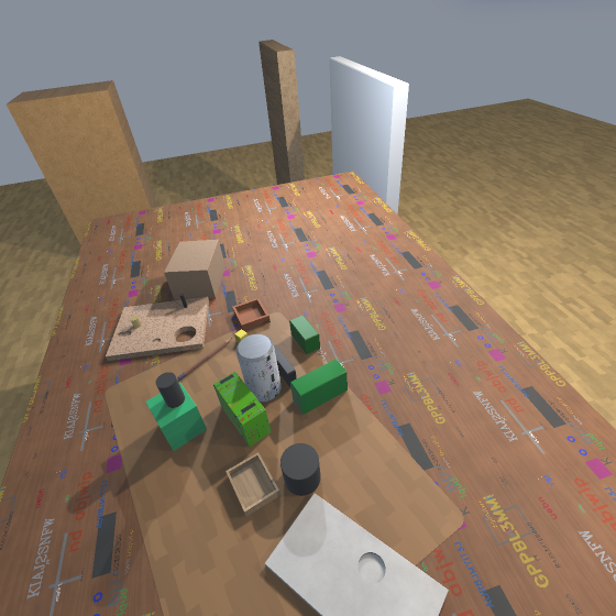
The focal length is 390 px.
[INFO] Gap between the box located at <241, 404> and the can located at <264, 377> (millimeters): 7 mm
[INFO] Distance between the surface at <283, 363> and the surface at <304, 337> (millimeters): 76 mm
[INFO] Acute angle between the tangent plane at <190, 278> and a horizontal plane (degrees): 90°
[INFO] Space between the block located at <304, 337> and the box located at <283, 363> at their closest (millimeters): 53 mm
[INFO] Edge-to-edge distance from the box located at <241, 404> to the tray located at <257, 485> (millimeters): 27 mm
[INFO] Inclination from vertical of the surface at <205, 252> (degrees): 90°
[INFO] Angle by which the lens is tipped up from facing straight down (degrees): 49°
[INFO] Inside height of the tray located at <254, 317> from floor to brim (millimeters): 15 mm
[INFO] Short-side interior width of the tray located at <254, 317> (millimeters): 55 mm
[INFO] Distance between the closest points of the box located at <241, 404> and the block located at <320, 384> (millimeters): 64 mm
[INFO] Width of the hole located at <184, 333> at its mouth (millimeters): 51 mm
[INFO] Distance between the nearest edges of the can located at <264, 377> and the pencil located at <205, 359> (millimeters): 118 mm
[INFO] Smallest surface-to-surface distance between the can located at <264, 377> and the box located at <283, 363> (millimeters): 9 mm
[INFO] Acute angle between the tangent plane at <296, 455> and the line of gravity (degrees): 90°
